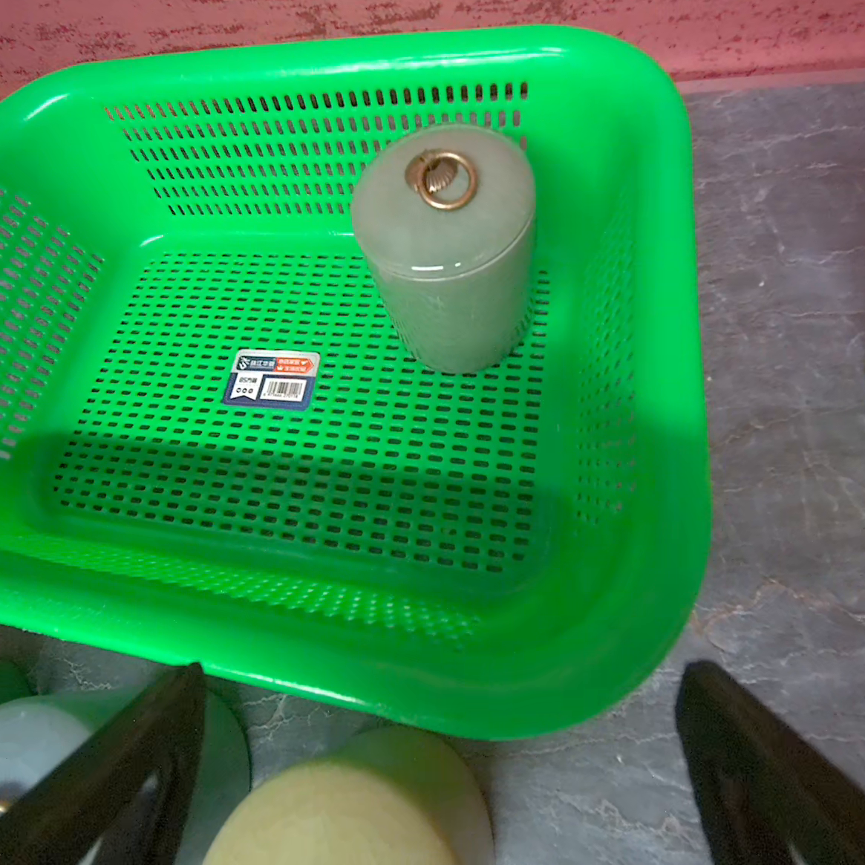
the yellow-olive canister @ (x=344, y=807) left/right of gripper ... Left.
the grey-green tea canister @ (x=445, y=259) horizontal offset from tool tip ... 4 millimeters right.
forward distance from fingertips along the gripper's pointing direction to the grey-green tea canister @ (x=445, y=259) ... 139 millimeters.
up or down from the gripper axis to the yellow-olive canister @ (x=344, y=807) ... Down.
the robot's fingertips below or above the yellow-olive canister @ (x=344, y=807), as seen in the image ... Above.
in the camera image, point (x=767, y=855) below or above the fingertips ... Below.
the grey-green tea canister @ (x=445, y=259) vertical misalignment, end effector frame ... 49 millimeters up.
